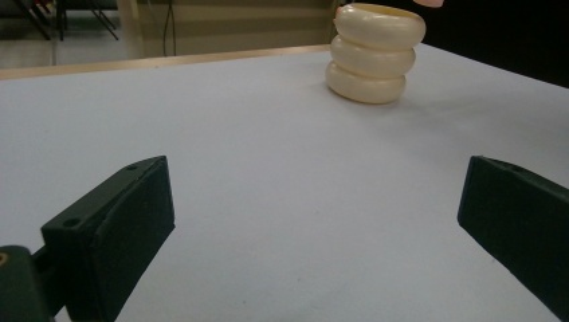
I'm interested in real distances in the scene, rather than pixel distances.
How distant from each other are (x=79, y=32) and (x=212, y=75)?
325.5 centimetres

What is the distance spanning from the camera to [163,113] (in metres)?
0.290

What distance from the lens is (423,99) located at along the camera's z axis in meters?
0.393

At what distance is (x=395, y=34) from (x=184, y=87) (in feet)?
0.796

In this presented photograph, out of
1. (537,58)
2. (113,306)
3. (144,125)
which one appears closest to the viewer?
(113,306)

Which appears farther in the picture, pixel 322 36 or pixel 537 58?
pixel 322 36

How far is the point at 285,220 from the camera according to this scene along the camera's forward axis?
191 mm

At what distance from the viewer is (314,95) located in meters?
0.362

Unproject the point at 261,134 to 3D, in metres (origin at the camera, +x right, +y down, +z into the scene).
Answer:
(-0.022, -0.025, 0.275)

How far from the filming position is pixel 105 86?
1.058 ft

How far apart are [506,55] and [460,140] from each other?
1.844 feet

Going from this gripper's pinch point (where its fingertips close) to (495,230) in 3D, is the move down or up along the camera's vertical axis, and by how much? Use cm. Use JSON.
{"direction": "down", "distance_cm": 1.8}

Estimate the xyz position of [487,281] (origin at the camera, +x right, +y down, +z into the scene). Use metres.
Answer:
(0.120, 0.071, 0.170)

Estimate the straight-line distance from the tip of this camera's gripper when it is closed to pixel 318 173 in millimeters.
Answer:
126

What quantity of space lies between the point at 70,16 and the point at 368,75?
4.090 m

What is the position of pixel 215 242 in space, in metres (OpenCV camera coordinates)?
(-0.041, 0.048, 0.172)

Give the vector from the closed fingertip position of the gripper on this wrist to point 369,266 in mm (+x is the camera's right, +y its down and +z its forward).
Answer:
(40, 59, 58)

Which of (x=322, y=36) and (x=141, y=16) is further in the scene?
(x=322, y=36)

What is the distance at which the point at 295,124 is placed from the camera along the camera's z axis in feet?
0.985

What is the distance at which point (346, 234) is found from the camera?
188mm

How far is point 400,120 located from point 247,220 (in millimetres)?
231

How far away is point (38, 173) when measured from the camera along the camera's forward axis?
0.201 m

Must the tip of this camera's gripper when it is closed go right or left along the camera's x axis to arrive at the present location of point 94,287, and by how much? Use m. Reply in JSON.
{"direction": "left", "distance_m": 0.048}

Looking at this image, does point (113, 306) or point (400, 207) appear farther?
point (400, 207)

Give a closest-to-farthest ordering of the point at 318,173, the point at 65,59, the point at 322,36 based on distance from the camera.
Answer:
the point at 318,173
the point at 322,36
the point at 65,59

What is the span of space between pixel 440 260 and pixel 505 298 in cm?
3.6

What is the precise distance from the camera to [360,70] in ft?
1.093
